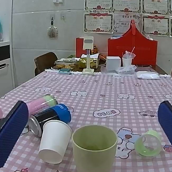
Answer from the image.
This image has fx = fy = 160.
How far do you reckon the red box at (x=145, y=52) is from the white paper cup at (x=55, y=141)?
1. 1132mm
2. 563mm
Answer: 1.
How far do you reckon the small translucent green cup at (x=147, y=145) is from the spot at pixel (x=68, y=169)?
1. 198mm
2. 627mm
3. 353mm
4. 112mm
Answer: 1.
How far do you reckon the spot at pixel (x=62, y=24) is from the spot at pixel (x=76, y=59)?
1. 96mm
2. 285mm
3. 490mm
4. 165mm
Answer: 3.
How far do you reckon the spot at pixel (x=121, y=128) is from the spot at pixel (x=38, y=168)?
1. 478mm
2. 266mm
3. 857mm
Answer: 2.
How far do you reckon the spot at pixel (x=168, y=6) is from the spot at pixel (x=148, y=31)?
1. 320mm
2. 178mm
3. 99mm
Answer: 1.
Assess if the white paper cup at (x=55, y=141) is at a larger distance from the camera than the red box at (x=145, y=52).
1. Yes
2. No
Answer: 2.
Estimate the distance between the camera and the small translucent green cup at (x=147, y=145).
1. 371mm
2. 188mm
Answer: 1.
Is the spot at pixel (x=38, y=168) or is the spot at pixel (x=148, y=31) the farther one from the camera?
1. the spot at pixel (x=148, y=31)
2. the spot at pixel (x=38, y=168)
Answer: 1.
